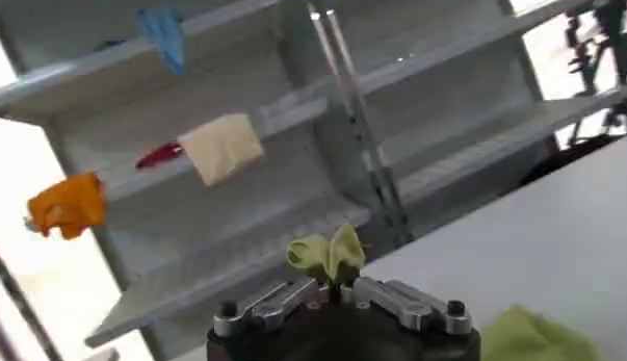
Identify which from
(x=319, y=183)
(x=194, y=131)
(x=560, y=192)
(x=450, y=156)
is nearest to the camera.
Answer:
(x=560, y=192)

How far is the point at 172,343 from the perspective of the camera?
1317 millimetres

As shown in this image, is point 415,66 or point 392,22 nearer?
point 415,66

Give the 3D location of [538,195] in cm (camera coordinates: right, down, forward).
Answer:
(38.2, 2.5, 58.3)

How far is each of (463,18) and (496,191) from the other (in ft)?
2.492

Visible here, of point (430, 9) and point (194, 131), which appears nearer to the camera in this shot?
point (194, 131)

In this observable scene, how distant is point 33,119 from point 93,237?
17.50 inches

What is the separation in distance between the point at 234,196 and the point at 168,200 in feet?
0.805

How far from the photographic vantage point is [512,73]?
4.935 feet

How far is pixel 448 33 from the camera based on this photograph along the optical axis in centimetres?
145.9

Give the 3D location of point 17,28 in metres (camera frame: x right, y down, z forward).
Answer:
(-1.033, -0.528, 1.192)

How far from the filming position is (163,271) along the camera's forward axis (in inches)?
50.50

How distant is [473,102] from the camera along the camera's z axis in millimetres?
1485

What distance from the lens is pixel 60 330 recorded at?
1.382 meters

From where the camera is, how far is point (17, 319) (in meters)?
1.476

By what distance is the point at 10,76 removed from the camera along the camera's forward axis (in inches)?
47.13

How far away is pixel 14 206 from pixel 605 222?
174.2 centimetres

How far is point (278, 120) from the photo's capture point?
3.254 feet

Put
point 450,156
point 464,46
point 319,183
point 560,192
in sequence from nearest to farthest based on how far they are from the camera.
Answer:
point 560,192 < point 464,46 < point 450,156 < point 319,183

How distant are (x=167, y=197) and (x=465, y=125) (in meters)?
1.262

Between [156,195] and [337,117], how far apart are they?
0.761 metres

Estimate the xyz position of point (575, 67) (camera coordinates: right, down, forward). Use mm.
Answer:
(1156, -500, 1521)
